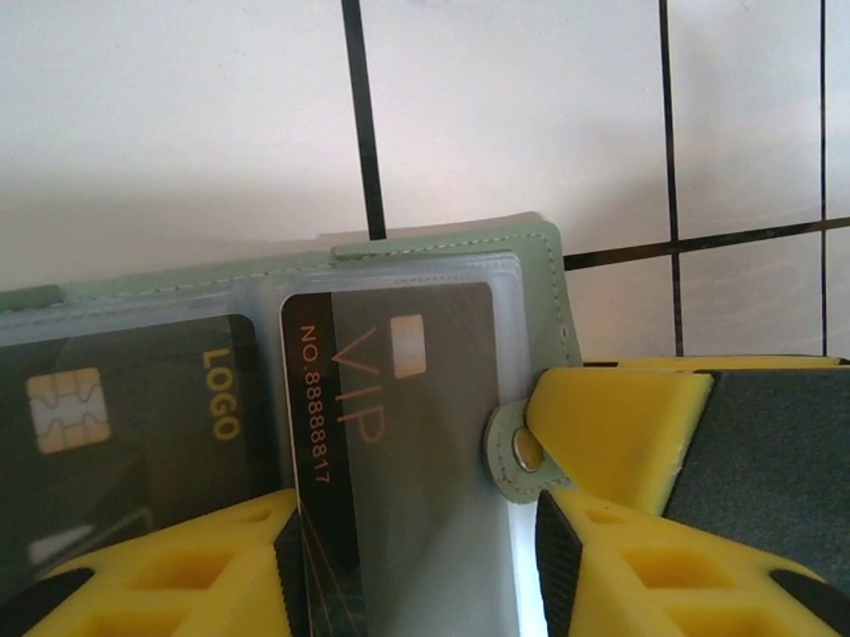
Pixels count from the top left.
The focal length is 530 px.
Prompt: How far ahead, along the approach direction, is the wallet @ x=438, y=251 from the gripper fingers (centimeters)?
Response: 4.1 cm

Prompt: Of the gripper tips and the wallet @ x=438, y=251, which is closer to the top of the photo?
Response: the wallet @ x=438, y=251

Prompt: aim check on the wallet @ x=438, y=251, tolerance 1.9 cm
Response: no

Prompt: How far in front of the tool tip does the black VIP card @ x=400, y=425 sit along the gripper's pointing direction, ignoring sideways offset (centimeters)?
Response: 1.5 cm

